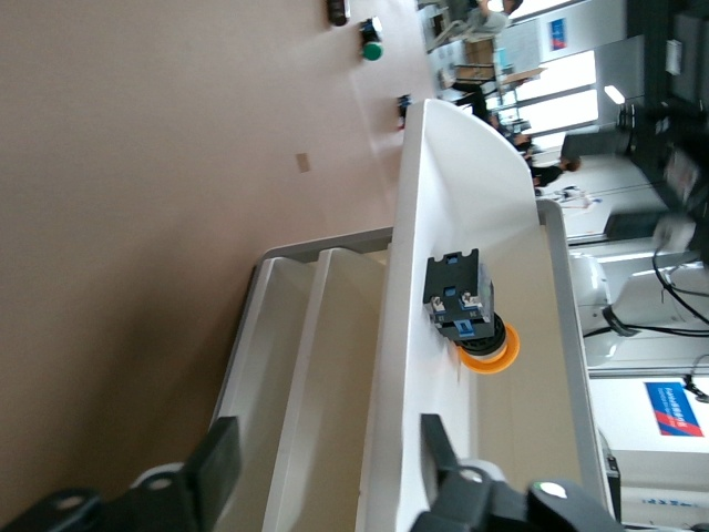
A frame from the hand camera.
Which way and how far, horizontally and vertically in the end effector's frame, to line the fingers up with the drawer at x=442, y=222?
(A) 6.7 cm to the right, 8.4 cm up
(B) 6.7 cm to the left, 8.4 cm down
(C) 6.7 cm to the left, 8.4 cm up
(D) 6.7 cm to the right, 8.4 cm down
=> A
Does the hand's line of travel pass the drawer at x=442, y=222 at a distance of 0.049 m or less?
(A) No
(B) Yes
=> A
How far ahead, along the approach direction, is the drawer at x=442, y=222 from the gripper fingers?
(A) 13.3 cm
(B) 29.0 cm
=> A
